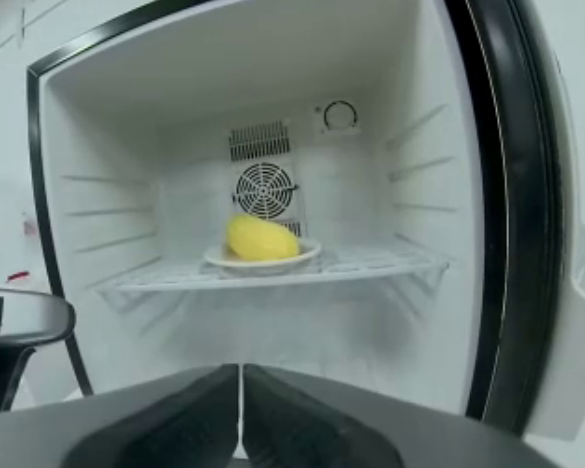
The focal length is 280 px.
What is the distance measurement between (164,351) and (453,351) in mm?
383

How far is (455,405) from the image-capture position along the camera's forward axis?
0.223m

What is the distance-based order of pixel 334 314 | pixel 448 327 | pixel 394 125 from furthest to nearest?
pixel 334 314
pixel 394 125
pixel 448 327

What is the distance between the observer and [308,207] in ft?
1.353

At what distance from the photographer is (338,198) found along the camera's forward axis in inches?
16.07

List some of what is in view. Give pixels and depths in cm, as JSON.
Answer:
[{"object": "round fan grille", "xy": [263, 189], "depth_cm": 40.8}]

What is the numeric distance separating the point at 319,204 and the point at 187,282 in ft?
0.740

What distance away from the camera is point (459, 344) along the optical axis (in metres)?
0.223

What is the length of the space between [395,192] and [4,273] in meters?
1.505

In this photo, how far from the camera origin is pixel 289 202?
41.0 cm

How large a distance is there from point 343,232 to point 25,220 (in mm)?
1372

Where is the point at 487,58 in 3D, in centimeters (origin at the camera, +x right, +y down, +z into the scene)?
(13.9, -11.8, 16.1)

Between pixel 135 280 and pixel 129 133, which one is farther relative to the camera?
pixel 129 133

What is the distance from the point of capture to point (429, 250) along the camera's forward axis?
10.81 inches

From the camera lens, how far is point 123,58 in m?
0.214

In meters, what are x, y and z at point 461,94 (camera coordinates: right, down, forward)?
(0.126, -0.100, 0.183)

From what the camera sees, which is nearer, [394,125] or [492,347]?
[492,347]

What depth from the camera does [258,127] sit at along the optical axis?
0.400m
